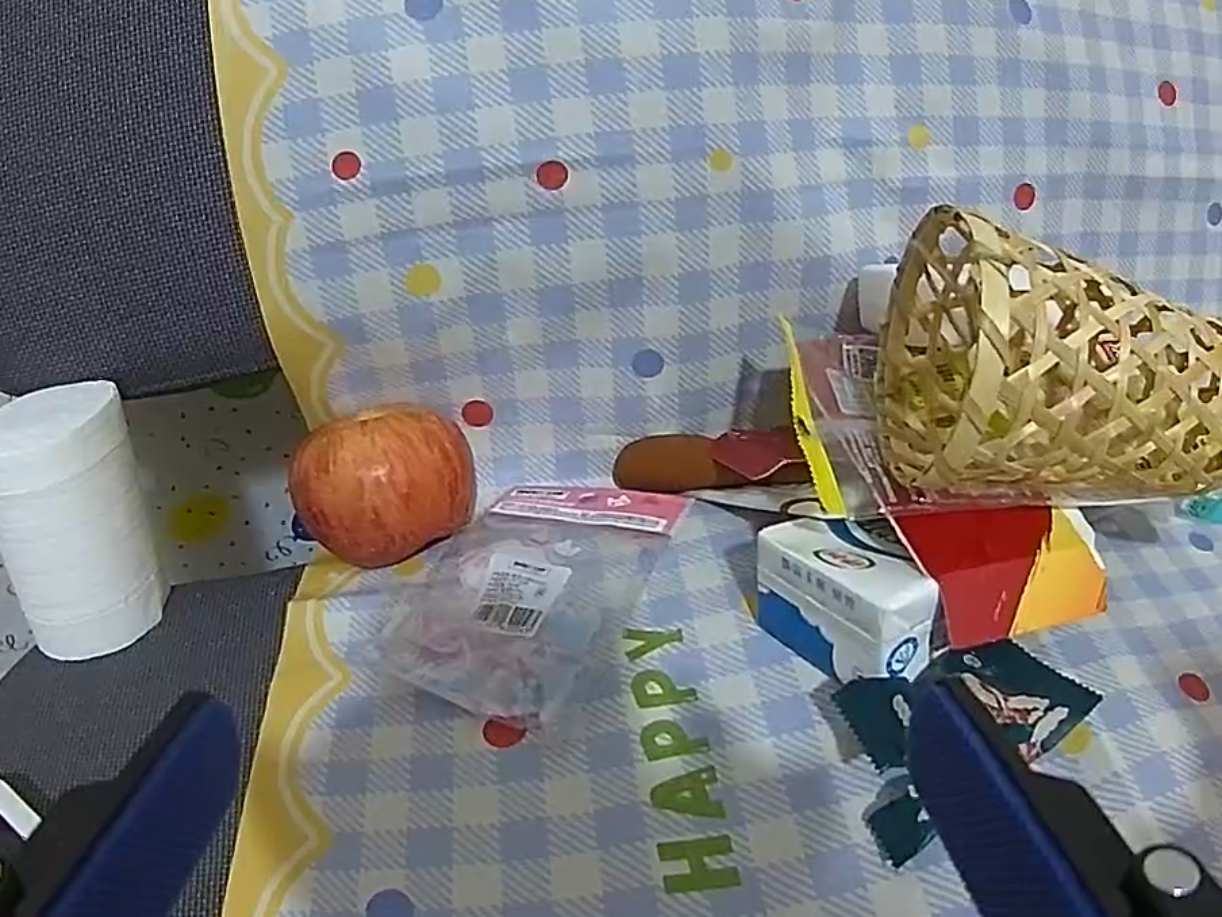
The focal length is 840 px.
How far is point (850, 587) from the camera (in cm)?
25.1
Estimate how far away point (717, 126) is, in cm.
32.9
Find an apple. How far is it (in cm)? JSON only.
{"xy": [383, 482], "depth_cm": 34.1}
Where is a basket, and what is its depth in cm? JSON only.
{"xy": [1029, 367], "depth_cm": 21.7}
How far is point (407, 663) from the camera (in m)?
0.318
